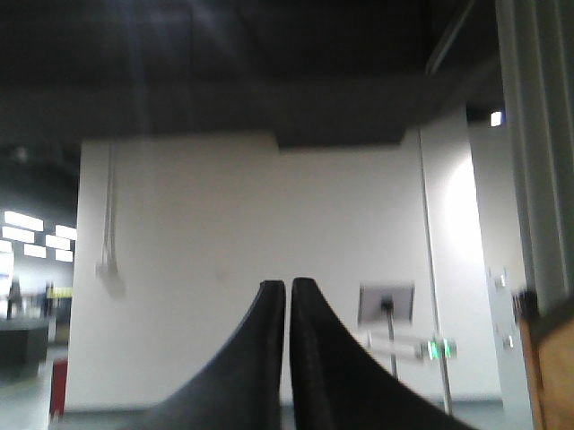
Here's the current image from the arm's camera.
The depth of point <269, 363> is 0.08 m.
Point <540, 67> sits 1.58 m from the camera.
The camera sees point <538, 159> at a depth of 1.58 m.
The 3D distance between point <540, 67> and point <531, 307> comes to 0.83 m.
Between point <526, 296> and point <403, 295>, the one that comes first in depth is point <526, 296>.
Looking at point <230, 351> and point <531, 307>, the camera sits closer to point <230, 351>.
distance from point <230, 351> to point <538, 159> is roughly 1.76 m
